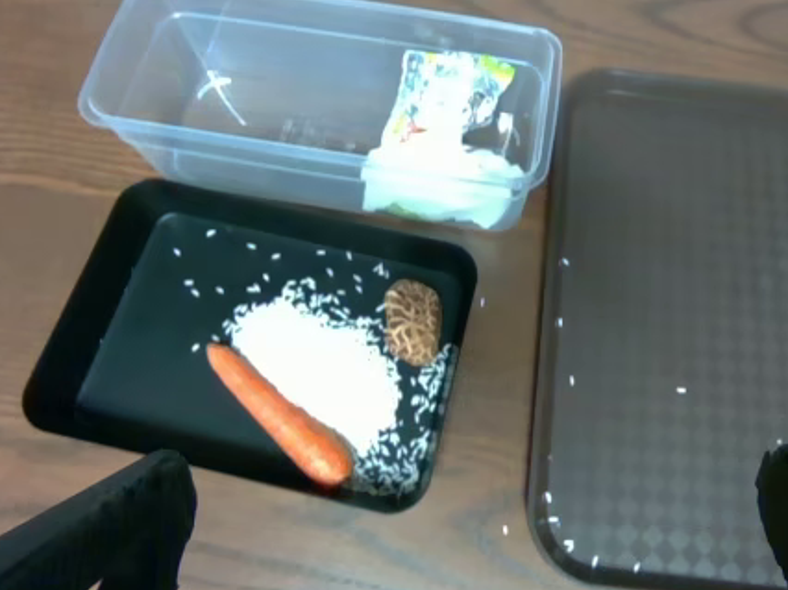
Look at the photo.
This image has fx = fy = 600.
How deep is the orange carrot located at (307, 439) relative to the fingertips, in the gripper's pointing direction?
About 9.1 inches

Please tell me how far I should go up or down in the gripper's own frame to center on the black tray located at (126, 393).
7.6 inches down

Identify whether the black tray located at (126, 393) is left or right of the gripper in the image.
Left

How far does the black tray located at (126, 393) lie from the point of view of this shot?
About 16.5 inches

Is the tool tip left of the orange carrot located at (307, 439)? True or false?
False

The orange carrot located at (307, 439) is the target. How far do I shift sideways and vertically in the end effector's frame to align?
4.4 inches to the left; 7.9 inches down

